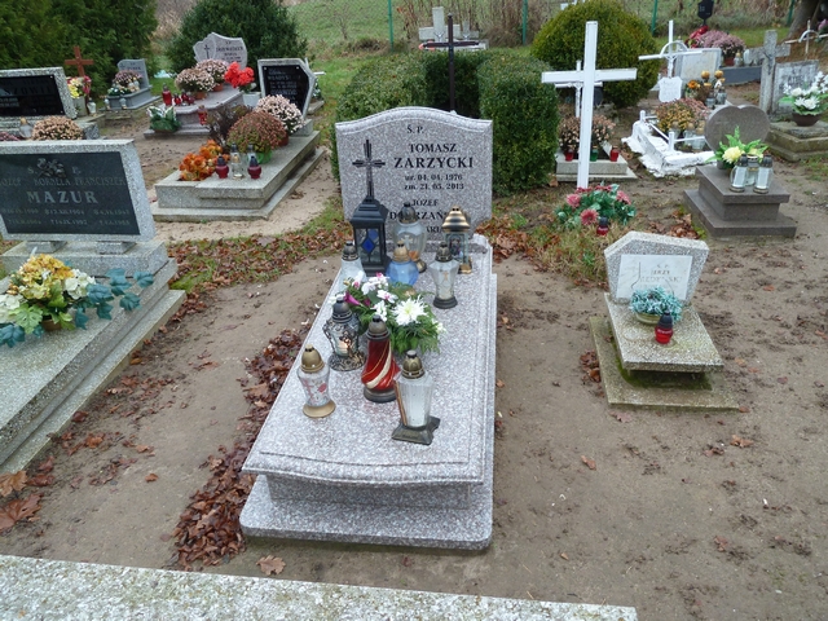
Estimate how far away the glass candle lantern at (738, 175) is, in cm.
423.6
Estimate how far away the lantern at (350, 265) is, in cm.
313.1
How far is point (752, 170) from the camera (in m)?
4.101
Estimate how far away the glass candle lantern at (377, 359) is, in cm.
234.6
